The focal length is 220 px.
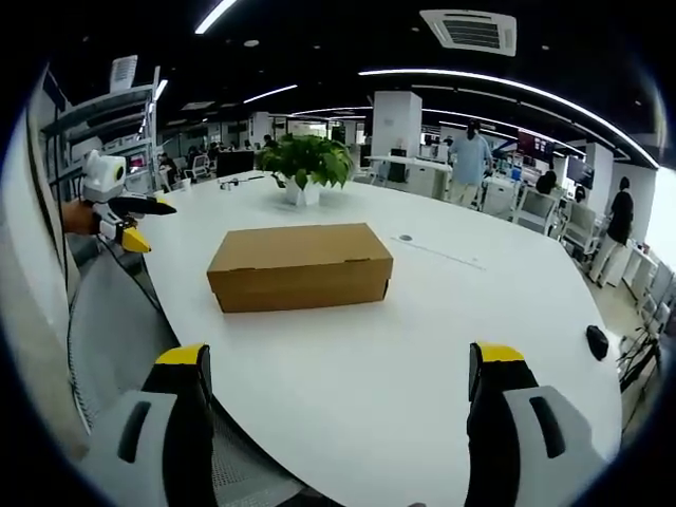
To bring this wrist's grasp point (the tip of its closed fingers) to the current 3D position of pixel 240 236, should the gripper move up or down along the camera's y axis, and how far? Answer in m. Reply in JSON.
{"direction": "up", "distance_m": 0.082}

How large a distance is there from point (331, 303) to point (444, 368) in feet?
0.700

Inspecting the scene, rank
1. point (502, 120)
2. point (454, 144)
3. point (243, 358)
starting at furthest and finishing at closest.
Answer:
point (502, 120), point (454, 144), point (243, 358)

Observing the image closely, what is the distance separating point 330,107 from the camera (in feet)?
17.807

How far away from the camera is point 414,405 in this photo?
0.215 metres

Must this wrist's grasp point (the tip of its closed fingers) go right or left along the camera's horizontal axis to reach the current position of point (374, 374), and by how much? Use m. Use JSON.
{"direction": "right", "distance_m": 0.035}

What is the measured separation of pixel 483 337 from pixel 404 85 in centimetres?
584.4

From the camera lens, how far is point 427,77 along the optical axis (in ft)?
11.397

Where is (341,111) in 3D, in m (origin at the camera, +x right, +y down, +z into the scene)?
(0.069, -3.932, 5.455)

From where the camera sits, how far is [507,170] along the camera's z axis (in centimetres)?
393.9

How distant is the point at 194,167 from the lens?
4195mm

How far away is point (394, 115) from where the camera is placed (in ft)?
15.706

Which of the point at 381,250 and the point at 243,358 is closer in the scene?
the point at 243,358

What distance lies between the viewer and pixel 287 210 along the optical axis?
2.703 ft

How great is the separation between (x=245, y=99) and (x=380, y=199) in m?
6.404

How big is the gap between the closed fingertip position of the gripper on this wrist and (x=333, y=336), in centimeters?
20.7

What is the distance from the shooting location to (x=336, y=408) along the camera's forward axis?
21.6cm

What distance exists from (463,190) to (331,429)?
2.895 metres

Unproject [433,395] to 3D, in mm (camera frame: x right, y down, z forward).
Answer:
(122, 188, 224)

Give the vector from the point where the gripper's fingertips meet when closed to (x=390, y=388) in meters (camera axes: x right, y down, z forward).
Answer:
(0.054, 0.121, 0.112)

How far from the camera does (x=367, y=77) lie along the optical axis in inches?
159.05

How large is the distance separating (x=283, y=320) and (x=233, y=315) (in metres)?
0.091

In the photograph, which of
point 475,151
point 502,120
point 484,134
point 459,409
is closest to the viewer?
point 459,409

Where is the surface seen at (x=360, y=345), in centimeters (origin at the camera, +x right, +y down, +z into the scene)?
(3.1, 14.1, 30.4)

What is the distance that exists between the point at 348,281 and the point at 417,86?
5729 mm

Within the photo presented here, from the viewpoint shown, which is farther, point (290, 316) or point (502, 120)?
point (502, 120)

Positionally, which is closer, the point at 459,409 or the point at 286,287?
the point at 459,409
